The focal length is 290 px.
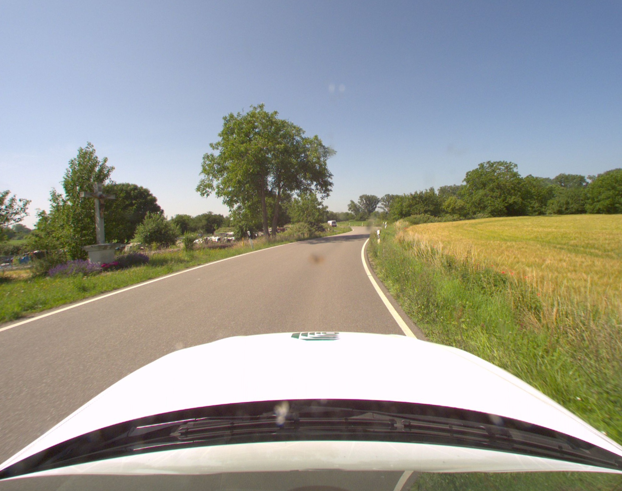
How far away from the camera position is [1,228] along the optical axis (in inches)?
486

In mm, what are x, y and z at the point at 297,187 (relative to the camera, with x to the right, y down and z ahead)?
(-1478, -6173, 31014)

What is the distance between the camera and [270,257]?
1264cm

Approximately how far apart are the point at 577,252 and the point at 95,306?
18332 mm

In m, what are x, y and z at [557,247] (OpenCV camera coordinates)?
(12.81, 0.10, 15.35)

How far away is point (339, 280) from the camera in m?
7.78

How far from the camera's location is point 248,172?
22.8m

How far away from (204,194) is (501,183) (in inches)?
2607

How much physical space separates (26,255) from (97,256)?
27317 millimetres

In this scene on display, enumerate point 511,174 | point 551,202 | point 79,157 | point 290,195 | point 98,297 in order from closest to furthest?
point 98,297, point 79,157, point 290,195, point 511,174, point 551,202

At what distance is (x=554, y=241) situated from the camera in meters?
19.2

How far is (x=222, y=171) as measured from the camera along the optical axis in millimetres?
27368

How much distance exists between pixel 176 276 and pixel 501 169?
253ft

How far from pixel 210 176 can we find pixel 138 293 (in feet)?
71.8

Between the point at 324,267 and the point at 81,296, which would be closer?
the point at 81,296

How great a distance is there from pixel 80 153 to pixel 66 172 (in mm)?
1065

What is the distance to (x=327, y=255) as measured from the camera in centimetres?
1350

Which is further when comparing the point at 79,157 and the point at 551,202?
the point at 551,202

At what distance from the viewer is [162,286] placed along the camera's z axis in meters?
7.02

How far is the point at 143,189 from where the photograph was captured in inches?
2307

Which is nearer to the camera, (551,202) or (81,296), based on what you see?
(81,296)

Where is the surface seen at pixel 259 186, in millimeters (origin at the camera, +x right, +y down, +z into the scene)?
(-5462, -6095, 30321)

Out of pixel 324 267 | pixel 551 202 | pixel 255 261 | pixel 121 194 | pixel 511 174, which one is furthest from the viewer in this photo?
pixel 551 202
